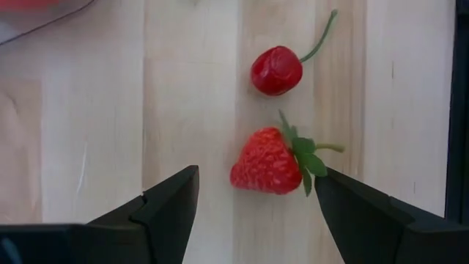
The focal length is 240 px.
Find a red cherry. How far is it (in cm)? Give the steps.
Pixel: (277, 71)
Edge pixels: (254, 85), (297, 58)
Size in the image = sqrt((297 - 254)**2 + (85 - 58)**2) = 51 px
Physical size ~ 2.3 cm
Depth = focal length * physical size / size in the image = 240 * 2.3 / 51 = 10.8 cm
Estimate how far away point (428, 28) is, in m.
0.146
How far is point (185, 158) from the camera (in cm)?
12.0
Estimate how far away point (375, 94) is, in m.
0.141
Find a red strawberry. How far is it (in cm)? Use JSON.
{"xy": [265, 161], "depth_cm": 10.1}
